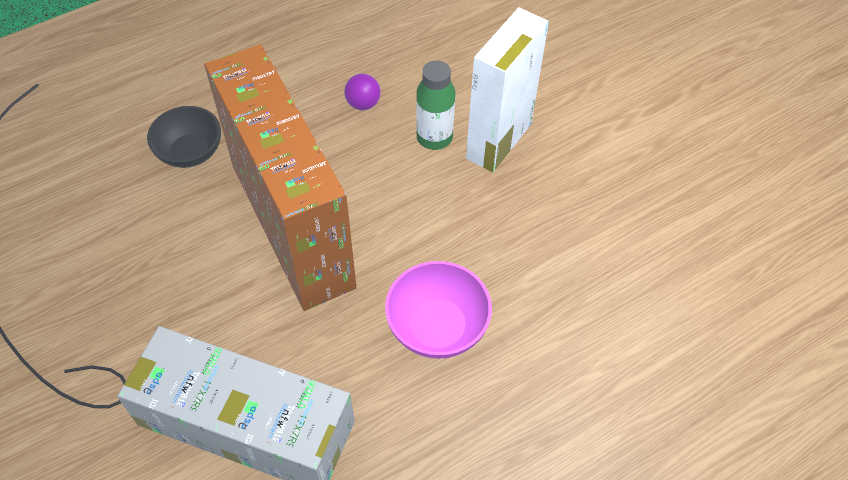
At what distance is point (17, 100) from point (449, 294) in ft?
1.854

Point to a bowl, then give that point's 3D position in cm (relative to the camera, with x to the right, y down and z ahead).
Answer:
(438, 309), at (1.5, 7.0, 88.7)

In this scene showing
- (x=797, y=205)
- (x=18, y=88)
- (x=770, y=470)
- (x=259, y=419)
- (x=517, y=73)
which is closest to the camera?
(x=259, y=419)

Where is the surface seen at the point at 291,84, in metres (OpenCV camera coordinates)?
(-0.158, -0.186, 1.054)

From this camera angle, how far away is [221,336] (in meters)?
0.873

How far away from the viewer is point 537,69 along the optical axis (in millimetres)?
937

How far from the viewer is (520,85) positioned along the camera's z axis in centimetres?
91.3

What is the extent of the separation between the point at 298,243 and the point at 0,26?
1.916m

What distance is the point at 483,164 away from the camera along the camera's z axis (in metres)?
0.984

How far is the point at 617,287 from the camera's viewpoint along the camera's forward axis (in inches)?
35.72

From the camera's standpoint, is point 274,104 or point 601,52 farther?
point 601,52

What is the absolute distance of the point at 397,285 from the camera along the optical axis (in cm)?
86.7

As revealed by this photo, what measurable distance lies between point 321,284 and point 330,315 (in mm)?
40

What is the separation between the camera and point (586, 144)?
1.009m

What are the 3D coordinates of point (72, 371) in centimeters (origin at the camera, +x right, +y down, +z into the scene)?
(-33.8, 12.6, 84.9)

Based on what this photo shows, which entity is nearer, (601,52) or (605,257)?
(605,257)

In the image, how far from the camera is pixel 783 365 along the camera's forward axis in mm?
862

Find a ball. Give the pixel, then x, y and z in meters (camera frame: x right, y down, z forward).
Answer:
(362, 92), at (-0.070, -0.167, 1.000)

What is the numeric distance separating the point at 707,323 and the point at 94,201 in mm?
659
